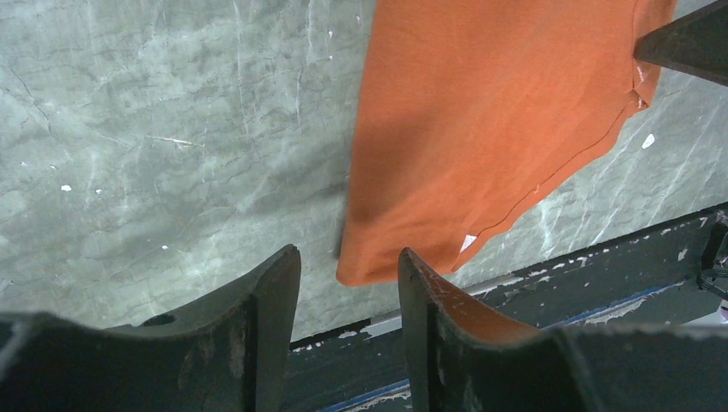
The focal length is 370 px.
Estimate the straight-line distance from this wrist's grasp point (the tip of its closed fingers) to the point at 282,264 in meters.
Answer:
0.04

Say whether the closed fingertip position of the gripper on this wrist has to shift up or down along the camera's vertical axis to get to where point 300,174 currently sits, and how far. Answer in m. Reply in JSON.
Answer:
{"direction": "up", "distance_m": 0.034}

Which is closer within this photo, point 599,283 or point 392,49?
point 392,49

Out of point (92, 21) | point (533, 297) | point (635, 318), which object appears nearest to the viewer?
point (92, 21)

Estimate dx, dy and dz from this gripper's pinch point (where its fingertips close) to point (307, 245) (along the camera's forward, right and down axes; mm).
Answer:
(46, -23, 2)

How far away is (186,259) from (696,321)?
46.3 cm

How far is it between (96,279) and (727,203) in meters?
0.45

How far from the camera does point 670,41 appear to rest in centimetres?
18.2

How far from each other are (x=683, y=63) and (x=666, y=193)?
0.13m

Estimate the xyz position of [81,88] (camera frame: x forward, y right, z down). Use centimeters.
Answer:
(13.7, -10.5, -4.5)

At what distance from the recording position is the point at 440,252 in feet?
0.71

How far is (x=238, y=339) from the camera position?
7.6 cm

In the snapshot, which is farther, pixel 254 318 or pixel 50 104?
pixel 50 104

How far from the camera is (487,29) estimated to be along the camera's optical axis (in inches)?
6.77

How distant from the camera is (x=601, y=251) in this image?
0.902 feet

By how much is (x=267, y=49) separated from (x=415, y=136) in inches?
3.01

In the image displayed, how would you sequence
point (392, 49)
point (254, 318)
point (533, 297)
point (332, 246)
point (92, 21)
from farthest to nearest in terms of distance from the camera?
point (533, 297) > point (332, 246) > point (392, 49) > point (92, 21) > point (254, 318)

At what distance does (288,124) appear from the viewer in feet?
0.54

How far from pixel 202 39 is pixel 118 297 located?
0.12 meters

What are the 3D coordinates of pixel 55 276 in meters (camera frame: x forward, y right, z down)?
(0.162, -0.136, 0.030)

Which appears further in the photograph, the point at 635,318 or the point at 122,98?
the point at 635,318

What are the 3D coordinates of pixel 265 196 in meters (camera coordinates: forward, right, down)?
(0.177, -0.046, -0.005)

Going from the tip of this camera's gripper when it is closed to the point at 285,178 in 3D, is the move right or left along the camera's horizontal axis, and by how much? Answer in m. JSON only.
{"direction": "left", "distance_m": 0.031}

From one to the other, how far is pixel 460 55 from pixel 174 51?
12.3 cm

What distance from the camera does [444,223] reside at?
0.679 ft

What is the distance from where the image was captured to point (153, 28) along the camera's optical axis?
136mm

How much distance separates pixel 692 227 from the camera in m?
0.30
